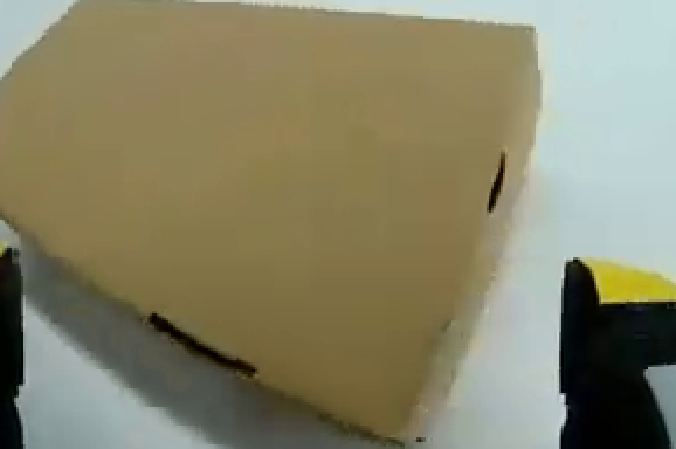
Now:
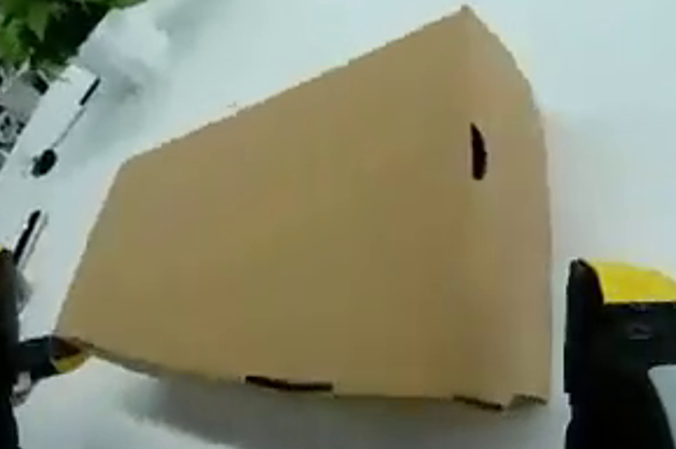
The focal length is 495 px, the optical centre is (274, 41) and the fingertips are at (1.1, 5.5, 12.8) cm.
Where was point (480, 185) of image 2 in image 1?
[487, 220]
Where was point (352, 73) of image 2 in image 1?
[381, 28]
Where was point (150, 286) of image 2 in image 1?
[68, 149]
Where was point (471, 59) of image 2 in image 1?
[521, 82]
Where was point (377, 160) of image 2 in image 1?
[391, 137]
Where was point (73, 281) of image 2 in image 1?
out of view
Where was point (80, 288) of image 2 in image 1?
out of view
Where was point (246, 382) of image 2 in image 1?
[147, 318]
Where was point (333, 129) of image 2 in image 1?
[348, 78]
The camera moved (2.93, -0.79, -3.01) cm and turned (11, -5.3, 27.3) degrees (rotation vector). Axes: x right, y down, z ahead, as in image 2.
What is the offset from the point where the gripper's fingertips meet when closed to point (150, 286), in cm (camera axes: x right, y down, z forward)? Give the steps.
Same point in image 1: (68, 149)
Lens distortion: large, but it mostly cancels out here
Corrected for the turn = (68, 149) rotated by (-11, 5.3, -27.3) degrees = (202, 325)
Parallax in x = 202 − 150 = 52 px
Pixels from centre = 202 − 274 = -72 px
Depth = (focal length × move right − pixels from centre × move ahead) ÷ parallax = (495 × 2.93 − (-72) × (-3.01)) ÷ 52 = (1450.35 − 216.72) ÷ 52 = 1233.63 ÷ 52 = 23.7 cm
Right of the camera ≈ -6.7 cm
Down from the camera ≈ 13.2 cm
Offset = (right, down, depth) − fingertips = (-6.7, 13.2, 23.7) − (1.1, 5.5, 12.8) = (-7.8, 7.7, 10.9) cm
Would closing now pinch that exact spot? no
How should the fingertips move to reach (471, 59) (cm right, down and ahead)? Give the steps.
Same point in image 1: (521, 82)
Lens distortion: too large to triangulate
Depth by eye ≈ 17.6 cm
Right of the camera ≈ 7.4 cm
Down from the camera ≈ 0.7 cm
Offset = (right, down, depth) − fingertips = (7.4, 0.7, 17.6) − (1.1, 5.5, 12.8) = (6.3, -4.8, 4.8) cm
Would closing now pinch that exact spot? no
